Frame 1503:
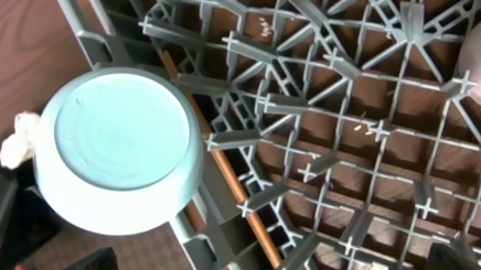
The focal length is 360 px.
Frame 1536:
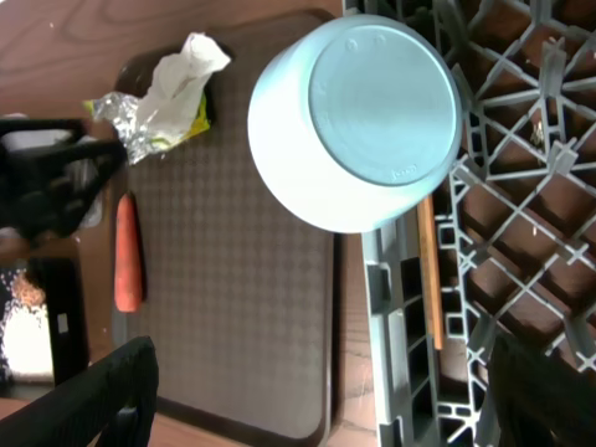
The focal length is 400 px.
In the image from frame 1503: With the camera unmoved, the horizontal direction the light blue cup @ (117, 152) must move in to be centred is right.
